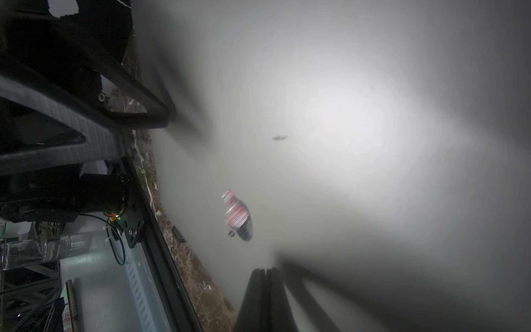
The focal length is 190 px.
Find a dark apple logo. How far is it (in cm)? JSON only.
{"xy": [238, 218], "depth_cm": 12.2}
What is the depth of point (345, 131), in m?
0.063
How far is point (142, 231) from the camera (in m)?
0.311
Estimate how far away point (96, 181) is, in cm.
31.9
